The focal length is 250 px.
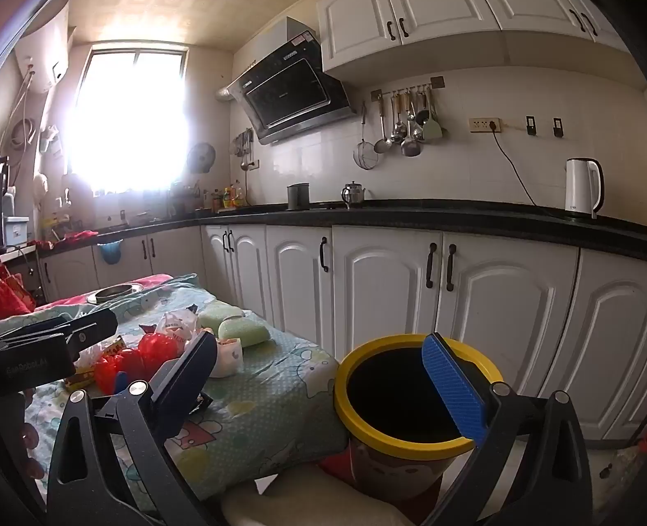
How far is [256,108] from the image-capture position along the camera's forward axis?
5.311 feet

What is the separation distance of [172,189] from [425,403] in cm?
233.7

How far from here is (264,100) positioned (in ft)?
4.95

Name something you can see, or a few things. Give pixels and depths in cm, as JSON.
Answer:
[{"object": "yellow-rimmed bin", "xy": [404, 444], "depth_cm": 22.1}]

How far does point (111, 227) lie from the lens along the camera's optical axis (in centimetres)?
153.3

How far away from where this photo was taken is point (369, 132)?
4.213 ft

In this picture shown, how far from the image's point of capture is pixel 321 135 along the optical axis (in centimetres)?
151.8

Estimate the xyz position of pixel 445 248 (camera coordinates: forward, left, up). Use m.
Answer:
(0.626, -0.329, 0.039)

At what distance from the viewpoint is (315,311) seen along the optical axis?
1.03 metres

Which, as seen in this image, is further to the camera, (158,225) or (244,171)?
(244,171)

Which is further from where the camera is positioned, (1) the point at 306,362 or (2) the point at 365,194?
(2) the point at 365,194

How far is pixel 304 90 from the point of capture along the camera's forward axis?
128.8cm

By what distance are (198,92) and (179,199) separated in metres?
1.19

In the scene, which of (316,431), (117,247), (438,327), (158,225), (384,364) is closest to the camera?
(316,431)

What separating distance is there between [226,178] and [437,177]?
1.96 metres

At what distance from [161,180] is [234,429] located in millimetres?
2308

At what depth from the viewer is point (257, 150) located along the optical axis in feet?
6.57

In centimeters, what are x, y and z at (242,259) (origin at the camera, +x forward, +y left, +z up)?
(135.9, 44.8, 1.8)
